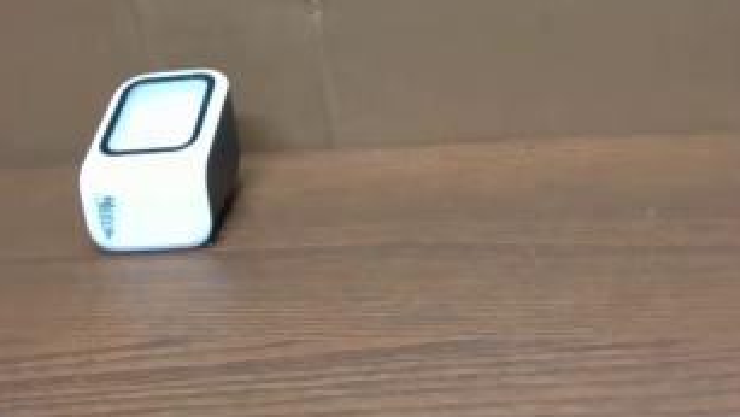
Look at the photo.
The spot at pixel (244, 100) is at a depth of 660 millimeters.
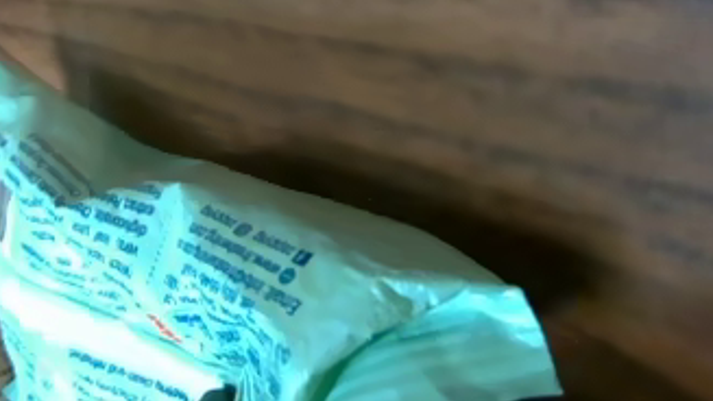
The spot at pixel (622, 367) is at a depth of 74 millimeters.
